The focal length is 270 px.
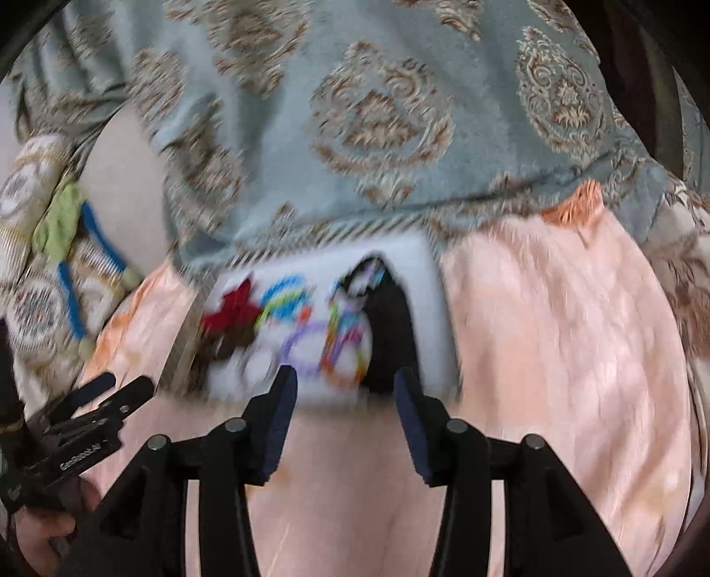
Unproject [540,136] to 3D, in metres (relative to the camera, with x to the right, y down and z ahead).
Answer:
(0.273, -0.230, 0.247)

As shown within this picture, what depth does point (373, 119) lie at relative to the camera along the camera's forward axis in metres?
0.310

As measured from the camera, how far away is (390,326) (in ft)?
0.731

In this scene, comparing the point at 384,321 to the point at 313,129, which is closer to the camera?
the point at 384,321

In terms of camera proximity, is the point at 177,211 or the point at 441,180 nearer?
the point at 441,180

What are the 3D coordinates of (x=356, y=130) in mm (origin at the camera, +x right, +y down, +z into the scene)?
(18, -241, 325)

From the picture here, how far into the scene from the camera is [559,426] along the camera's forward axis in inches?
5.64

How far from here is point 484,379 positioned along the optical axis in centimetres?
19.2

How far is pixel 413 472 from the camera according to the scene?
0.167 meters

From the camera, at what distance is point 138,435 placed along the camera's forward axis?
0.252m

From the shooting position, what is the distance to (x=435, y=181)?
327mm

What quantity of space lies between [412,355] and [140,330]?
0.515 meters

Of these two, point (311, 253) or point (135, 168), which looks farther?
point (135, 168)

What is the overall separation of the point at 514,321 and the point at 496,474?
19.1 centimetres

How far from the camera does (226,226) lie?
1.470ft

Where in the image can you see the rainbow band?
(342, 351)

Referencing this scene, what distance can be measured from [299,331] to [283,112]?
0.328 m

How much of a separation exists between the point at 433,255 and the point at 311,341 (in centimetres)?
17.1
